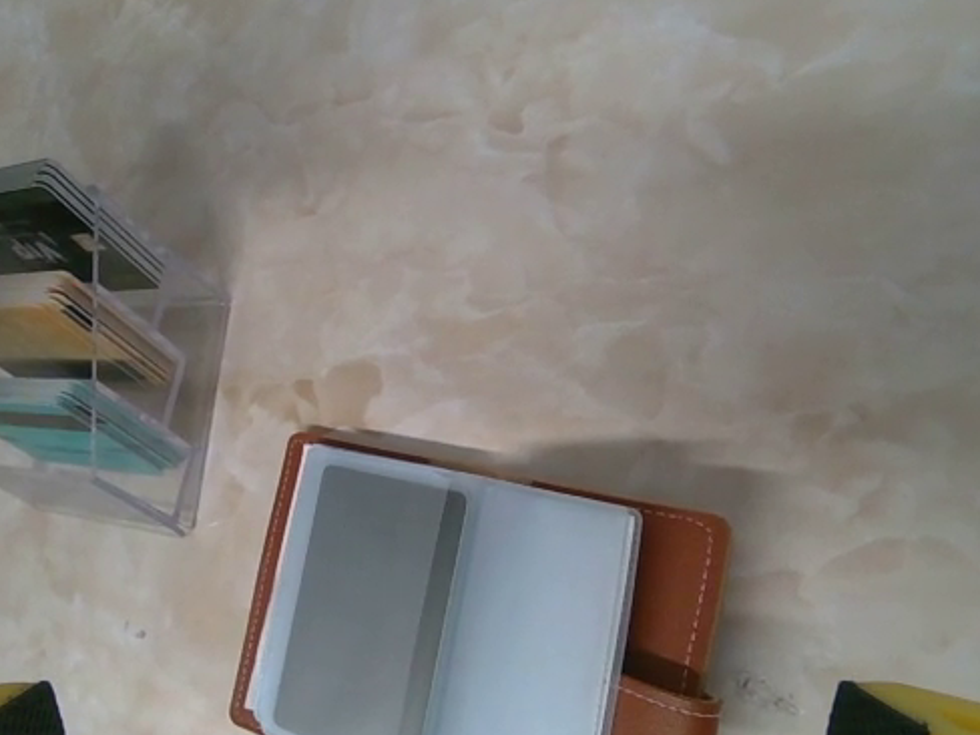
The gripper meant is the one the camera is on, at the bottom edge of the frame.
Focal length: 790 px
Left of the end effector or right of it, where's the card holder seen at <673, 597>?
right

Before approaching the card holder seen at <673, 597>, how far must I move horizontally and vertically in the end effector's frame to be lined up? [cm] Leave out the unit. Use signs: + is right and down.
[5.6, 4.8]

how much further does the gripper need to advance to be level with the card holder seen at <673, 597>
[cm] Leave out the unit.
8.5

